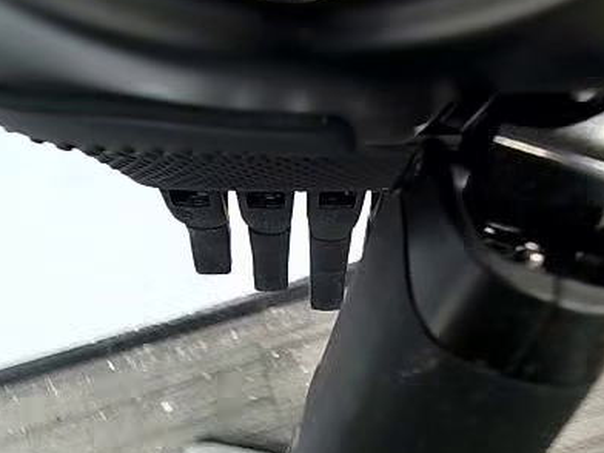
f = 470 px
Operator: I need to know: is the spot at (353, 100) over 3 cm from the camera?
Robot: Yes
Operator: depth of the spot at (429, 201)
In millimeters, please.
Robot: About 68 mm
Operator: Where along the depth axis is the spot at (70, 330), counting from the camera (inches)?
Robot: About 22.2 in
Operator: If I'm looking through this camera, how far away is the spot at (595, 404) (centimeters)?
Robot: About 52.3 cm
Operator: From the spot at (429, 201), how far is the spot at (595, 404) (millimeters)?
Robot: About 597 mm
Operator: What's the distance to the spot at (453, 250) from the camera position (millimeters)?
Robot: About 64 mm
